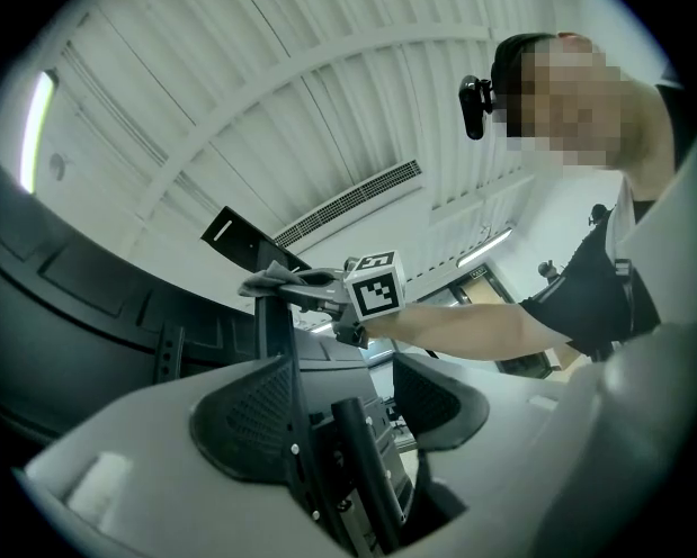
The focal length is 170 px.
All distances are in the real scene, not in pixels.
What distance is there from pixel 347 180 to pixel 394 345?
3.15 metres

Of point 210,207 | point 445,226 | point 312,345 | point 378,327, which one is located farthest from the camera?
point 445,226

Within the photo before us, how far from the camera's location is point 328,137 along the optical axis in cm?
103.1

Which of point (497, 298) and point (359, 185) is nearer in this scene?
point (359, 185)

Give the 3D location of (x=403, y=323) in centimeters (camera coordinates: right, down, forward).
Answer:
(7.9, 6.4, 23.5)

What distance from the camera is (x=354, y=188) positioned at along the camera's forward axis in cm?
121.2

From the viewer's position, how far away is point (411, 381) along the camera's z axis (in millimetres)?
72

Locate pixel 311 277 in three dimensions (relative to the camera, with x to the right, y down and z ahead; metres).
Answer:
(-0.066, -0.003, 0.298)

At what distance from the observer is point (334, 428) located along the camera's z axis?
21.9 cm

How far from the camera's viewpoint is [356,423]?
20.6cm

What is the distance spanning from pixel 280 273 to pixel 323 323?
3015mm

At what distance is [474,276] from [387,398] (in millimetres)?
3109

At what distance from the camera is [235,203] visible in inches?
46.50

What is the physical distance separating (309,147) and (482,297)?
3985 millimetres

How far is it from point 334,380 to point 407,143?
5.711 ft

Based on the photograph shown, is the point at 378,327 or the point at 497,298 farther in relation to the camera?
the point at 497,298

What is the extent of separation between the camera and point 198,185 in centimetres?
94.2

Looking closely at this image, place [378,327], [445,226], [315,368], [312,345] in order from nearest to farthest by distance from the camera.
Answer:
1. [378,327]
2. [315,368]
3. [312,345]
4. [445,226]

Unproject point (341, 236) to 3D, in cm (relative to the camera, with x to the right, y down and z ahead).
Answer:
(-5.9, -37.4, 147.5)

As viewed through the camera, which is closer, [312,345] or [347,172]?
[312,345]

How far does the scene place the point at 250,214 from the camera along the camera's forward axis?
4.309 ft

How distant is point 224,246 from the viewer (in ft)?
1.07

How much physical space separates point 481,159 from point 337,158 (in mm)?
1747
